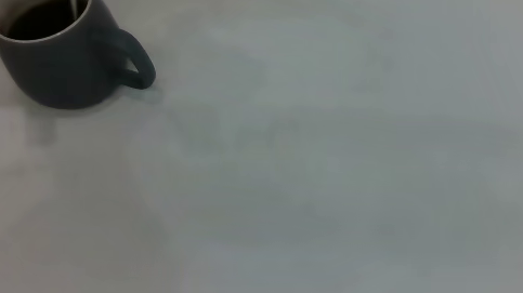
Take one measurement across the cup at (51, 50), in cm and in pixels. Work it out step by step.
True span ≈ 9.5 cm
Endpoints: (12, 76), (109, 12)
Apparent span = sqrt((109 - 12)^2 + (76 - 12)^2) = 116 px
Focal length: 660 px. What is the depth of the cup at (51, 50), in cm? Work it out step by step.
Distance from the camera = focal length * true span / apparent span = 660 * 9.5 / 116 = 54.1 cm
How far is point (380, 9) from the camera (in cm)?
63.5
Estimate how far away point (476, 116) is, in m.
0.573
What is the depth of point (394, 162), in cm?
54.9
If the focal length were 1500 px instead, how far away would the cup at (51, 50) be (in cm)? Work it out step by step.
Distance from the camera = focal length * true span / apparent span = 1500 * 9.5 / 116 = 122.8 cm
